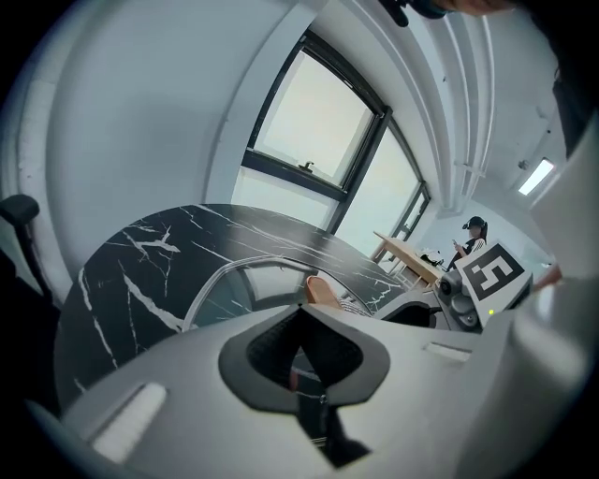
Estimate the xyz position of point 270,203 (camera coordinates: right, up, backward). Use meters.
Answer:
(-0.181, 0.221, -0.935)

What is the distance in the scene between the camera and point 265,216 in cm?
52.0

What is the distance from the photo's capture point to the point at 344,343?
5.9 centimetres

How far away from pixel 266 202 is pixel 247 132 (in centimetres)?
54.2

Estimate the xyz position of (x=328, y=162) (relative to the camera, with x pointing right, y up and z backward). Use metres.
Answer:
(0.240, 0.563, -0.990)

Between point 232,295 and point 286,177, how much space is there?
0.809 m

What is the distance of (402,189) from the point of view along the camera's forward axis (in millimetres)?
1619

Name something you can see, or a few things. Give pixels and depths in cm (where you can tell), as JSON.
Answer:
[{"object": "lid", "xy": [235, 291], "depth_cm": 19.4}, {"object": "person", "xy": [478, 235]}]

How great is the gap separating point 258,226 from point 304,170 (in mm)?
655

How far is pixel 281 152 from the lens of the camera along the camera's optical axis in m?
0.808

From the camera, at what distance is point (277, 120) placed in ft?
2.247

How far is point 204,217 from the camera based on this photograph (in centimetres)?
33.9

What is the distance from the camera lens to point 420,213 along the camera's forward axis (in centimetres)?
243.9

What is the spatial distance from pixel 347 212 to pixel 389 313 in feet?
4.166

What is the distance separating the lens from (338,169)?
1.060 metres

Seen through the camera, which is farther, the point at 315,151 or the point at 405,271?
the point at 405,271

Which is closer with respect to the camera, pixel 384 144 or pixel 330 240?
pixel 330 240

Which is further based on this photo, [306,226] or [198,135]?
[306,226]
